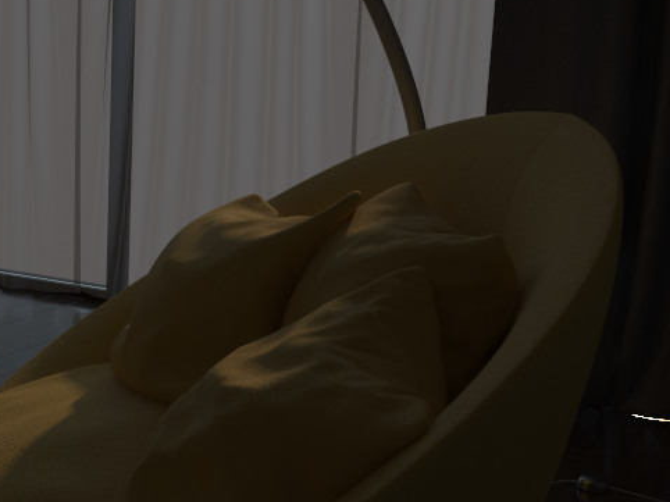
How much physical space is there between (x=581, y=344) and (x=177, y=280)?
3.07 feet

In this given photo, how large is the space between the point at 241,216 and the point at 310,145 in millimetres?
1610

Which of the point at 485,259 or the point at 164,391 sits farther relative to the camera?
the point at 164,391

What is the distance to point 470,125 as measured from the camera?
2395 mm

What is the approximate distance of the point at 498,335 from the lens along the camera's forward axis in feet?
6.43

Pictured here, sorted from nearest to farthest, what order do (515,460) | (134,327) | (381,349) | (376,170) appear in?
(515,460) → (381,349) → (134,327) → (376,170)

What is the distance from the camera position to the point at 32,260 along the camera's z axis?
15.4 feet

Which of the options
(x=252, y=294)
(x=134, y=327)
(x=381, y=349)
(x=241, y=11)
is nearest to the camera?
(x=381, y=349)

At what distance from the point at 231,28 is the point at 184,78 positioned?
257mm

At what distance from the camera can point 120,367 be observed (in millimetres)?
2312

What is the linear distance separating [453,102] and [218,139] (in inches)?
34.7

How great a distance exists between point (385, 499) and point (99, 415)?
0.91 m

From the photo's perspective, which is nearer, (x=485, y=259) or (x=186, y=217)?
(x=485, y=259)

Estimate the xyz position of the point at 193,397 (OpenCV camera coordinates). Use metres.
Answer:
(-0.20, 0.21, 1.76)

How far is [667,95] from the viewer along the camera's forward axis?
331 cm

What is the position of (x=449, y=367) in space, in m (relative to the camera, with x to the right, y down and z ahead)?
(0.17, 0.18, 1.88)

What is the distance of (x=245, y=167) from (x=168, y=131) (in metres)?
0.32

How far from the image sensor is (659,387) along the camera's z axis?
11.8 feet

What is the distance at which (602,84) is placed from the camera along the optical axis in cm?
333

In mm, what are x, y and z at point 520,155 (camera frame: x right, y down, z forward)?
(328, -170, 2155)

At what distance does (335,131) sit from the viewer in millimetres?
4109

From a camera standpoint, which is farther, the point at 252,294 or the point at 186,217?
the point at 186,217

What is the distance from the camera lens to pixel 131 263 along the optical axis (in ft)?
14.8
